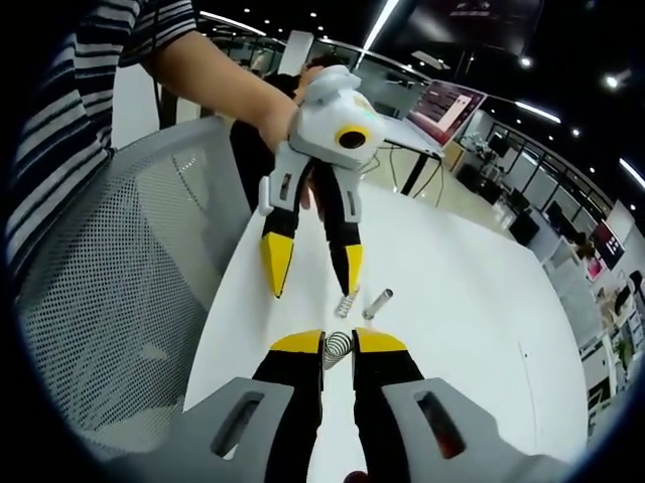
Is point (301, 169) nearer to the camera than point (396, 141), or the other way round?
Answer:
Between point (301, 169) and point (396, 141), the nearer to the camera turns out to be point (301, 169).
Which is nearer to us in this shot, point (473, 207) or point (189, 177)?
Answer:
For point (473, 207) versus point (189, 177), closer to the camera is point (189, 177).
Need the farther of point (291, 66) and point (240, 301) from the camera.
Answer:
Of point (291, 66) and point (240, 301), the one sitting further away is point (291, 66).
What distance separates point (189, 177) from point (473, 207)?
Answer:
distance from point (189, 177) to point (473, 207) is roughly 422.1 cm
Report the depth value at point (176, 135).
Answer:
The scene depth at point (176, 135) is 17.5 cm.
